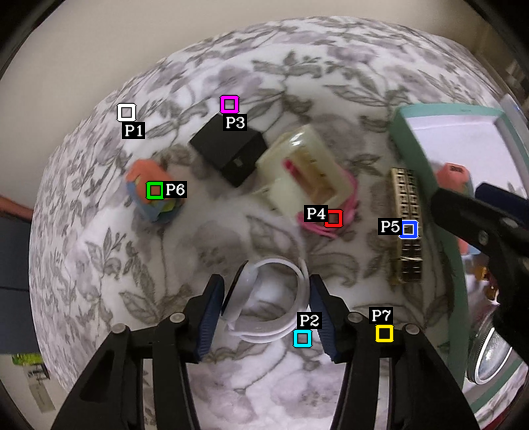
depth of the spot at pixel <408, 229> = 108 mm
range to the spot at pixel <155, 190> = 151 mm
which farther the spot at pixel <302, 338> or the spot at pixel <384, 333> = the spot at pixel <302, 338>
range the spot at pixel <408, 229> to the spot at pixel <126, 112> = 382 mm
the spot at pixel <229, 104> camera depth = 176 mm
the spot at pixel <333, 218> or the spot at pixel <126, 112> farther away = the spot at pixel <126, 112>
